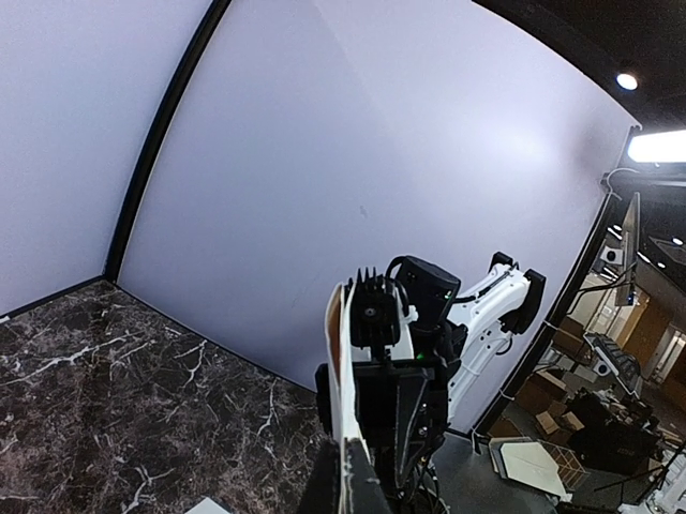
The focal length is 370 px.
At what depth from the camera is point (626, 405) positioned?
2760mm

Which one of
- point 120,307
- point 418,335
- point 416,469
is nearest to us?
point 418,335

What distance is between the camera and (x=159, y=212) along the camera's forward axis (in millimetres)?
797

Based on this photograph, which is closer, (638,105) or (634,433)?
(638,105)

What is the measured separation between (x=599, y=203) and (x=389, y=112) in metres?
0.53

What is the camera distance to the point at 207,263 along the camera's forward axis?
2.644 feet

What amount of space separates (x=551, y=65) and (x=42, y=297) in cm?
119.8

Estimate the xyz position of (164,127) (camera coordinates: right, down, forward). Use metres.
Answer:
(-0.388, -0.299, 0.746)

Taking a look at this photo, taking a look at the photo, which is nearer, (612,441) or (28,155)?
(28,155)

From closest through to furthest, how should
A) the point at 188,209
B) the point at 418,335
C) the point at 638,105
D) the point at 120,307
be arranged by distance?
the point at 418,335 → the point at 120,307 → the point at 188,209 → the point at 638,105

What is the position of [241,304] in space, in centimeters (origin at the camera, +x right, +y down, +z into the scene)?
(-21.0, 10.4, 81.4)

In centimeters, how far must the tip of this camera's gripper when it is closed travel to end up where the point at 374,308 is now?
15.0

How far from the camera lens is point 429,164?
2.379 ft

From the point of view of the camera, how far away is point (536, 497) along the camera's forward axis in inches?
25.81

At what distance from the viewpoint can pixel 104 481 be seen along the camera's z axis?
0.33 meters

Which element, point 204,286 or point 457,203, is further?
point 204,286

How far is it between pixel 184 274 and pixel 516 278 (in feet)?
2.28

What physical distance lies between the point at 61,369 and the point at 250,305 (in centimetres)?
44.0

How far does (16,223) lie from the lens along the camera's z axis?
0.45 m

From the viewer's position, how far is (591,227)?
0.71 m

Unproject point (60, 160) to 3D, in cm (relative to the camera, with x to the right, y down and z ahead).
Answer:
(-47.8, -17.2, 50.5)

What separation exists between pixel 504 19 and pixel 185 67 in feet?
2.38

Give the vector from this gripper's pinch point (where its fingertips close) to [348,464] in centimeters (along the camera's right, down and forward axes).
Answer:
(0.1, -0.6, -1.6)

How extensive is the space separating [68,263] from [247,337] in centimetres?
44.3

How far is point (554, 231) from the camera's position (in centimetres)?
72.3

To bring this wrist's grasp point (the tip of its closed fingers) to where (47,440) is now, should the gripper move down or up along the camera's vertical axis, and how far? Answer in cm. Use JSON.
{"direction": "down", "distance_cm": 17.9}

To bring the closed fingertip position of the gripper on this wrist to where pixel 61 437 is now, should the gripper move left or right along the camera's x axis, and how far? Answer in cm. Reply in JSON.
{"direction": "left", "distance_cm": 35.8}
